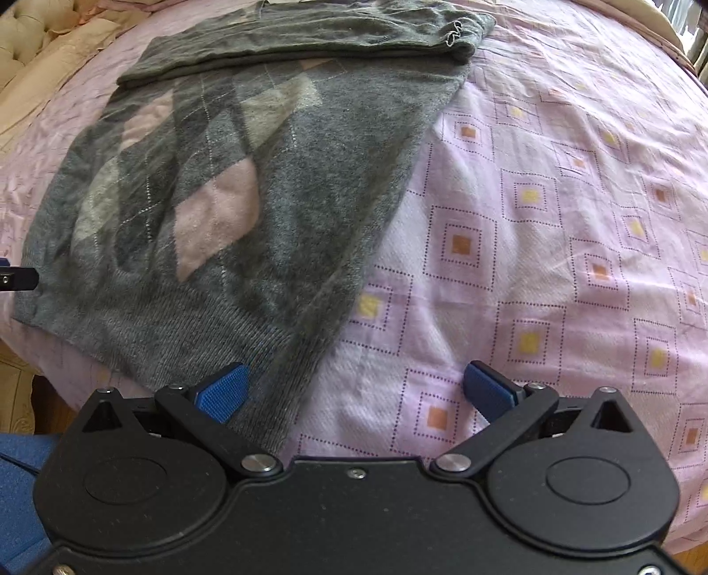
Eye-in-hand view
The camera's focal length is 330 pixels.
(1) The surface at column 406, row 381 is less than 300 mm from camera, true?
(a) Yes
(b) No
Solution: a
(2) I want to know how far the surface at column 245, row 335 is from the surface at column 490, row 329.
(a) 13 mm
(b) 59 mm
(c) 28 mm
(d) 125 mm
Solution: d
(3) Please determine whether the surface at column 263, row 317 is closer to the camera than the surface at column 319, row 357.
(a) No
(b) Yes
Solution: a
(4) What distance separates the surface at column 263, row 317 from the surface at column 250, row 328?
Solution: 10 mm.
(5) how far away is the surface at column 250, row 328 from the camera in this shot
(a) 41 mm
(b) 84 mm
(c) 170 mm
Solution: c
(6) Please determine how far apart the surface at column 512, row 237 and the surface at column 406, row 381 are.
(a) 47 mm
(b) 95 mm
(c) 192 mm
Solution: b
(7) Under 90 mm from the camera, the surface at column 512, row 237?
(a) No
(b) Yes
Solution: a
